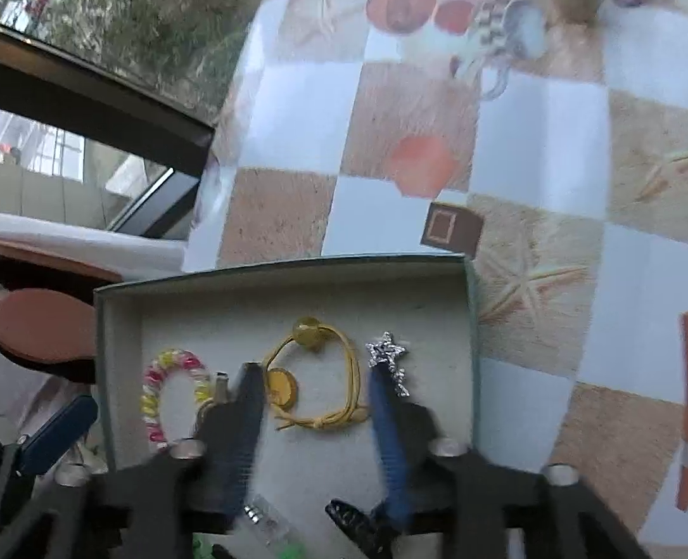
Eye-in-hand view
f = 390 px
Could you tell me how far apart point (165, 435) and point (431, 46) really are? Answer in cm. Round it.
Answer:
27 cm
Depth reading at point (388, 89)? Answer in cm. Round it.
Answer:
18 cm
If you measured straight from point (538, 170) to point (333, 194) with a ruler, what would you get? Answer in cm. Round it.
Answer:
10 cm
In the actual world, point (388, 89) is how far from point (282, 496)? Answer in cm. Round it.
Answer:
21 cm
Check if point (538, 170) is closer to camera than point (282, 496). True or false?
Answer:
True
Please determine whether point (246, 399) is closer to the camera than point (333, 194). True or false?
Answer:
True
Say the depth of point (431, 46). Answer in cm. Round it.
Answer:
17 cm
